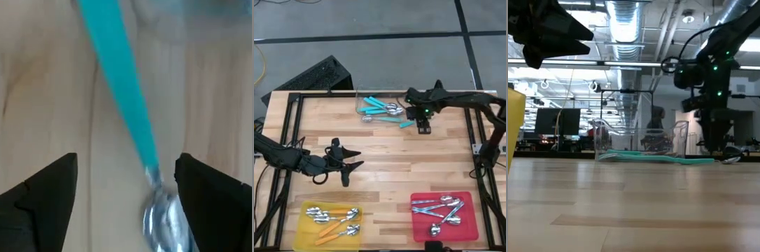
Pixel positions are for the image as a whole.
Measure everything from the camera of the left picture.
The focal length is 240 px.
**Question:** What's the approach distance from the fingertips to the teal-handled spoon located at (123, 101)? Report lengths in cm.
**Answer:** ~4.1cm.

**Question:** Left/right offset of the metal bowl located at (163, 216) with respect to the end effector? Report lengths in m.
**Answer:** Right by 0.028m.

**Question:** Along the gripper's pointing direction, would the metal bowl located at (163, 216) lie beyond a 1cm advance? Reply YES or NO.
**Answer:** YES.

